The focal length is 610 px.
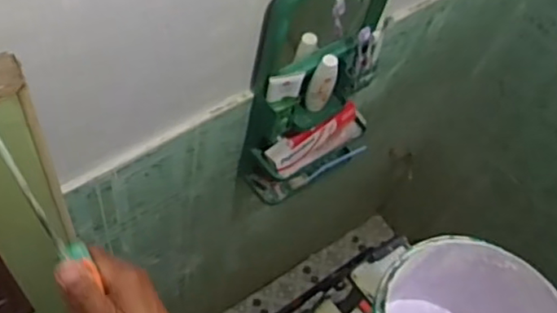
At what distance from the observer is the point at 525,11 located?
5.759ft

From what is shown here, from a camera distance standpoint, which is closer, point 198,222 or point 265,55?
point 265,55

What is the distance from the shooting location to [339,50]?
1.16m

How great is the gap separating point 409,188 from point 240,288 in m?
0.76

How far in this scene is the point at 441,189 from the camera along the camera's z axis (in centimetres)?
223.9

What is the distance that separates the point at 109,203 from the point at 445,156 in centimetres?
137.4

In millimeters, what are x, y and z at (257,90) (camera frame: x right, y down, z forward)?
(-39, -118, 1088)

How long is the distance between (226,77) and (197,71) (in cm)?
8.6

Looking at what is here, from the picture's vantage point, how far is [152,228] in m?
1.31

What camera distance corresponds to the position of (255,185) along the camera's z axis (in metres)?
1.35

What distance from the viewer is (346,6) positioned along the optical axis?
114.3 cm

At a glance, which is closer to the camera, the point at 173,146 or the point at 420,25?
the point at 173,146

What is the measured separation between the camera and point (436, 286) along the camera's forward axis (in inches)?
26.52

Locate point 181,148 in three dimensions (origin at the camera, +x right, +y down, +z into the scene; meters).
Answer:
(-0.178, -0.014, 1.094)

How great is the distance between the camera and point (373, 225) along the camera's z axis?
2795 millimetres

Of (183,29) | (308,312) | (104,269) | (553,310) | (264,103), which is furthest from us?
(264,103)

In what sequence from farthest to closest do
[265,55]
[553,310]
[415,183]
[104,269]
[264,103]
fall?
[415,183] → [264,103] → [265,55] → [553,310] → [104,269]

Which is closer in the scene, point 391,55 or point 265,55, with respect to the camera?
point 265,55

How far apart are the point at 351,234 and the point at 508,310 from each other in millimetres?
2178

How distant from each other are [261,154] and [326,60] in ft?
0.80

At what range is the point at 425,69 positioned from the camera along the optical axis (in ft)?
6.56

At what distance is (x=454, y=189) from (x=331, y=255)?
2.443ft

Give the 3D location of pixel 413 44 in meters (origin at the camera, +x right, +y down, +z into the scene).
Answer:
(0.299, -0.255, 1.444)
